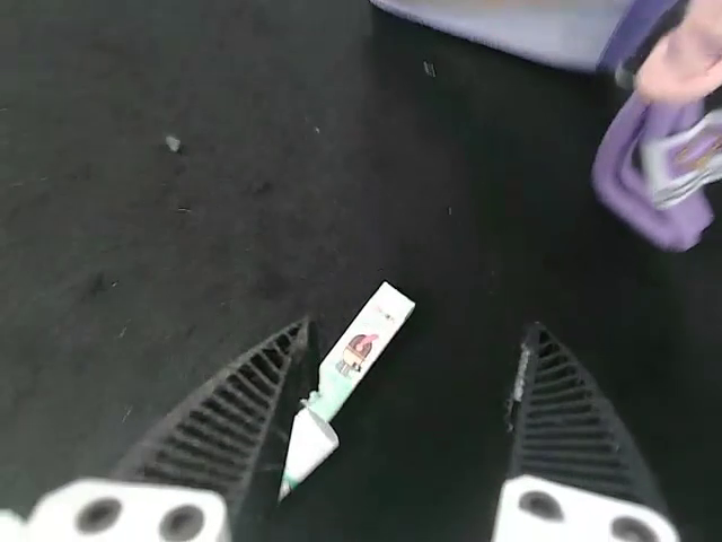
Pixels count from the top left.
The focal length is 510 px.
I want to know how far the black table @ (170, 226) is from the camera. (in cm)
about 24.2 cm
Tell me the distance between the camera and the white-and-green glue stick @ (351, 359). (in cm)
about 21.4 cm
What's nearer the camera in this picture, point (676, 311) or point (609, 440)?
point (609, 440)
